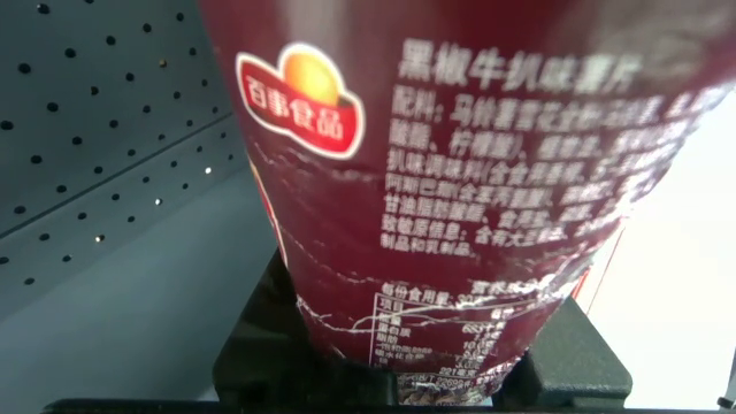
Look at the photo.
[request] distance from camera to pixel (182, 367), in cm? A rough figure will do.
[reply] 37
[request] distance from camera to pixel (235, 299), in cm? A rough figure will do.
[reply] 40
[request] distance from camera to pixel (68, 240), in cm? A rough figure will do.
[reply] 25
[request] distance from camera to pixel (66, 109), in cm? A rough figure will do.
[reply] 22
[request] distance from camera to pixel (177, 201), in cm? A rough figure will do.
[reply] 30
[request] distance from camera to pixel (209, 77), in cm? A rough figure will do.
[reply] 29
